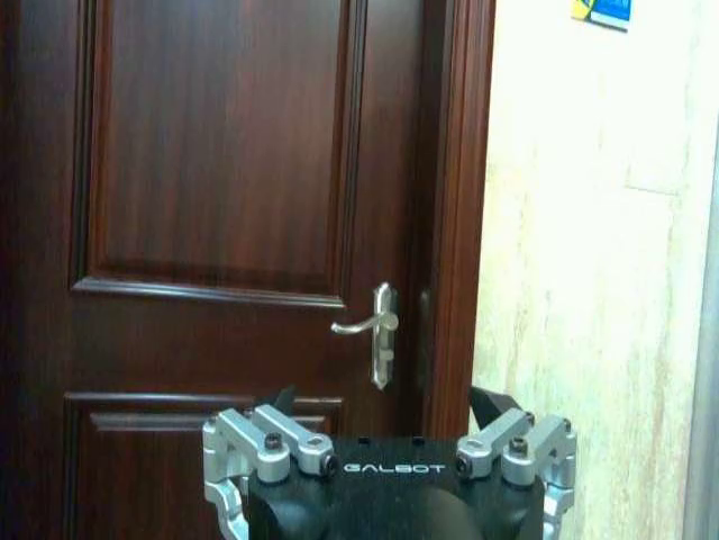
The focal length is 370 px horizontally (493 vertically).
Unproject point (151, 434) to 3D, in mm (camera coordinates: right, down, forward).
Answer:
(-356, 200, 601)

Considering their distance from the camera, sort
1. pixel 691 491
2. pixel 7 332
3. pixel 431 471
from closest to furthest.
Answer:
pixel 431 471
pixel 7 332
pixel 691 491

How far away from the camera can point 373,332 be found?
0.662m

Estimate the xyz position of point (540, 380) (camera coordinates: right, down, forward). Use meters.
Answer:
(0.306, 0.139, 0.633)

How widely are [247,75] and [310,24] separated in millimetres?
130

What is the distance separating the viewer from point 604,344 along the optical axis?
65.9 cm

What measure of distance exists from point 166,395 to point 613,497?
80.7 centimetres

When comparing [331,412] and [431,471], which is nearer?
[431,471]

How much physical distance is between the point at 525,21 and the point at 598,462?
59.9 cm

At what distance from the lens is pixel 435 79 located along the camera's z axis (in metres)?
0.628

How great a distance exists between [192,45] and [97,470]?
54.3cm

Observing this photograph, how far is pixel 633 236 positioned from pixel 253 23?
2.416ft

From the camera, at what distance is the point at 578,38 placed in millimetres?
635

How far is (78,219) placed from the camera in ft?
1.867

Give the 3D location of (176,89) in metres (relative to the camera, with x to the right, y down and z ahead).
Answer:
(-0.309, -0.227, 0.594)

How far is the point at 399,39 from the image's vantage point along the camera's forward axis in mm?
667

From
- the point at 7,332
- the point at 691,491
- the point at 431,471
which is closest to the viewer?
the point at 431,471

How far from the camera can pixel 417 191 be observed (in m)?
0.659

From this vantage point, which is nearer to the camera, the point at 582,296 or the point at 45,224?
the point at 45,224

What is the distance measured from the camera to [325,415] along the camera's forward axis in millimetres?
659

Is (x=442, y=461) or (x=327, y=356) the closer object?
(x=442, y=461)

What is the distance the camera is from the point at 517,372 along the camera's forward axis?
624 mm

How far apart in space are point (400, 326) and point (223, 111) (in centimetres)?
41.5
